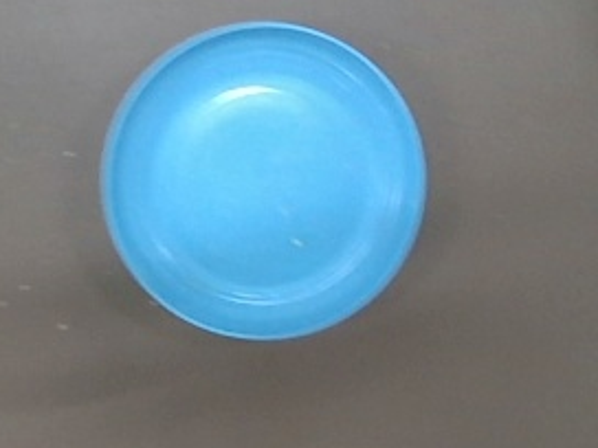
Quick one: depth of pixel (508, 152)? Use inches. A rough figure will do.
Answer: 22 in
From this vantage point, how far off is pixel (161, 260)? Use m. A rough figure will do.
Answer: 0.54 m
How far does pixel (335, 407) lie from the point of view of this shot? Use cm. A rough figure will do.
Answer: 58 cm
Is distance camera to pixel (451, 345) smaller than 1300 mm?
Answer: yes
